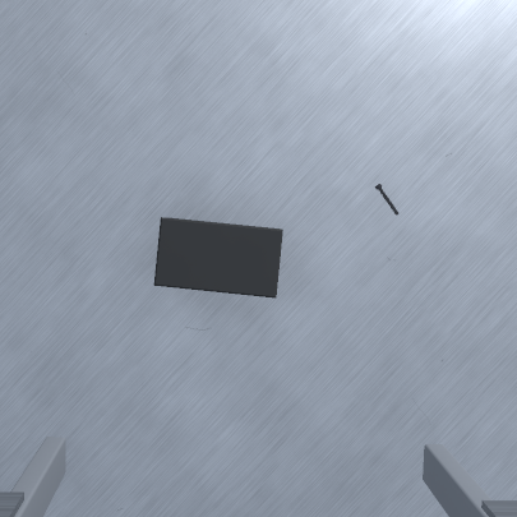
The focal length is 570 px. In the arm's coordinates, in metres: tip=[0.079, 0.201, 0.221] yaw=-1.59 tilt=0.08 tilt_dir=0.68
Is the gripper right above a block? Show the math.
Block: at (218, 257)
Spot straight below the gripper: (243, 300)
Gap right in the image ≈ -0.017 m
Gap up in the image ≈ 0.034 m
Image right, in the arm's axes = (cos(yaw), sin(yaw)) = (cos(-1.59), sin(-1.59)) = (-0.019, -1.000)
Image up, in the arm's axes = (-sin(yaw), cos(yaw)) = (1.000, -0.019)
Move = gap right * image right + gap up * image up = -0.017 * (-0.019, -1.000) + 0.034 * (1.000, -0.019) = (0.034, 0.016) m
New position = tip + move = (0.079, 0.201) + (0.034, 0.016) = (0.113, 0.217) m
Length of the move = sqrt(0.034^2 + 0.016^2) = 0.038 m
Lined up (within 0.02 m)? 0.038 >= 0.02, so no
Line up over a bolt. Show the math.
Bolt: at (379, 188)
Spot straight below the gripper: (243, 300)
Gap right in the image ≈ 0.096 m
Gap up in the image ≈ 0.084 m
Image right, in the arm's axes = (cos(yaw), sin(yaw)) = (cos(-1.59), sin(-1.59)) = (-0.019, -1.000)
Image up, in the arm's axes = (-sin(yaw), cos(yaw)) = (1.000, -0.019)
Move = gap right * image right + gap up * image up = 0.096 * (-0.019, -1.000) + 0.084 * (1.000, -0.019) = (0.082, -0.098) m
New position = tip + move = (0.079, 0.201) + (0.082, -0.098) = (0.161, 0.103) m
Length of the move = sqrt(0.082^2 + (-0.098)^2) = 0.128 m
Lined up to begin with (within 0.02 m)? 0.128 >= 0.02, so no
